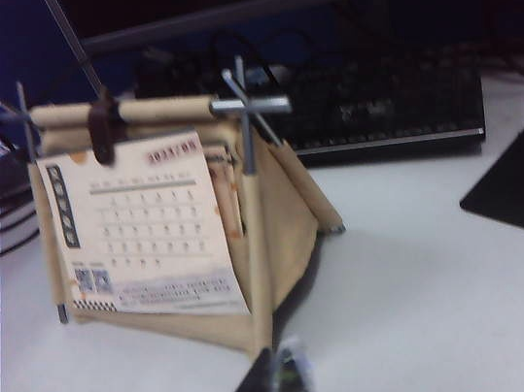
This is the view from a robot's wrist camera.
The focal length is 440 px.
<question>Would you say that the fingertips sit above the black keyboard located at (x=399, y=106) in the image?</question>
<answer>No.</answer>
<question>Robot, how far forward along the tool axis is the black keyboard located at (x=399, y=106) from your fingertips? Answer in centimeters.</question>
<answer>About 33.1 centimeters.</answer>
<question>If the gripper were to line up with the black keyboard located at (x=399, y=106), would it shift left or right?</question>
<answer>Should be right.</answer>
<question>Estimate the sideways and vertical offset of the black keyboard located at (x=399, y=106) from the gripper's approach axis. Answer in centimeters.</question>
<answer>Shift 7.9 centimeters right and 7.5 centimeters down.</answer>
